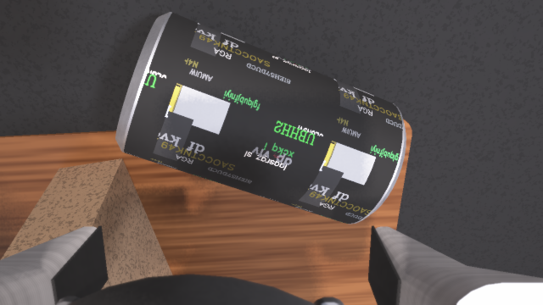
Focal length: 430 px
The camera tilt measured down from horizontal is 56 deg.
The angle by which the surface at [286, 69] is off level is 82 deg.
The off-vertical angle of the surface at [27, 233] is 0 deg.
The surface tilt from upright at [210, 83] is 49 deg.
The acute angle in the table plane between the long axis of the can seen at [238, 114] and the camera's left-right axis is 24 deg.
